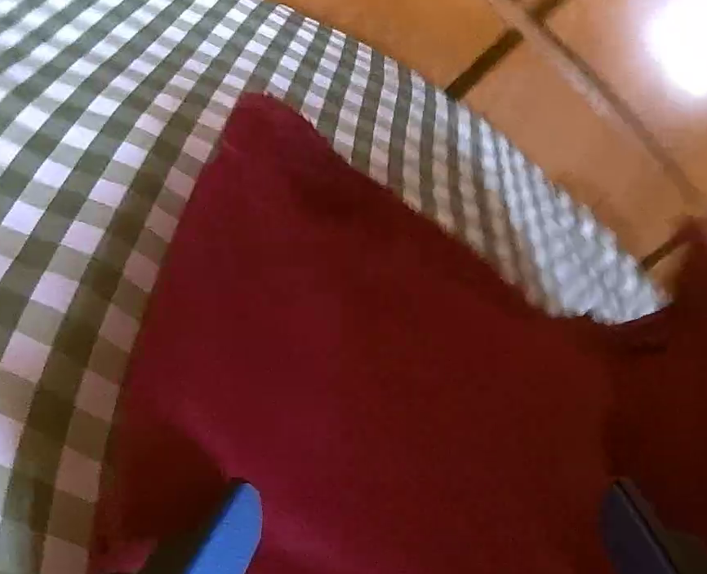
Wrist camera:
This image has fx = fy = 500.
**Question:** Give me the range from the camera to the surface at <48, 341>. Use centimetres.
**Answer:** Roughly 14.5 centimetres.

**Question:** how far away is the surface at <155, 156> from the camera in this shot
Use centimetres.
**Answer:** Its depth is about 22.5 centimetres.

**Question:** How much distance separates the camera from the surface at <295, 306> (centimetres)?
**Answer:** About 18.8 centimetres.

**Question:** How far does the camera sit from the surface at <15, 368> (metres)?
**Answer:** Maybe 0.132 metres.

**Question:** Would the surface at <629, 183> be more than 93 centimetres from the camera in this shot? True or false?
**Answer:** False

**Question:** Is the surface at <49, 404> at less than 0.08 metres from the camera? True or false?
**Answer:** False

